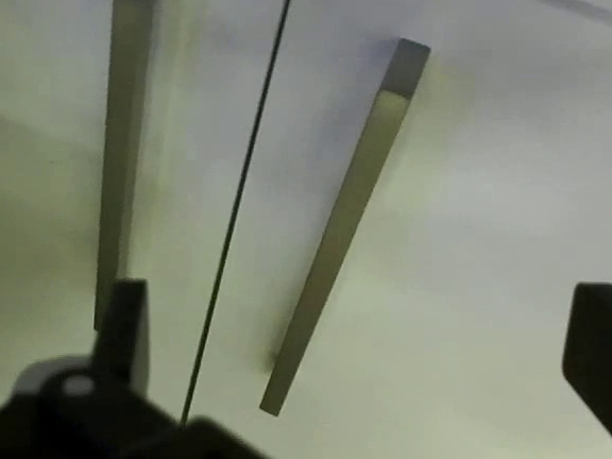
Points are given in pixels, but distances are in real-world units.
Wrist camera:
1. What distance is there between pixel (264, 165) and pixel (132, 289)? Reply in plain English.
The straight-line distance between pixel (264, 165) and pixel (132, 289) is 212 mm.
2. Could you check which is nearer to the camera, pixel (182, 111) or pixel (179, 247)? Reply in plain English.
Depth-wise, of pixel (182, 111) and pixel (179, 247), the nearer is pixel (182, 111).
3. How much farther off is pixel (118, 266) than pixel (264, 165)? Reply in plain English.
Depth-wise, pixel (118, 266) exceeds pixel (264, 165) by 55 mm.
4. What's the distance from my viewpoint to pixel (248, 119)? Reply in plain English.
From where the picture was taken, pixel (248, 119) is about 341 mm away.
